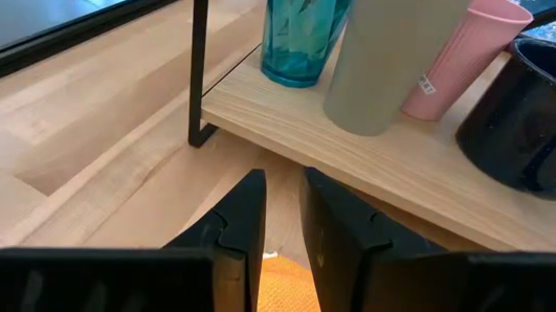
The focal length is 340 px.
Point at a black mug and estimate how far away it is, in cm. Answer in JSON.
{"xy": [519, 134], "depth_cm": 24.6}
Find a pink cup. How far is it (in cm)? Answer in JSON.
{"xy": [496, 19], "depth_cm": 23.8}
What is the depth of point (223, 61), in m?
0.411
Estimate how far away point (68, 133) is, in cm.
28.0
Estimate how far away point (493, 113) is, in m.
0.263
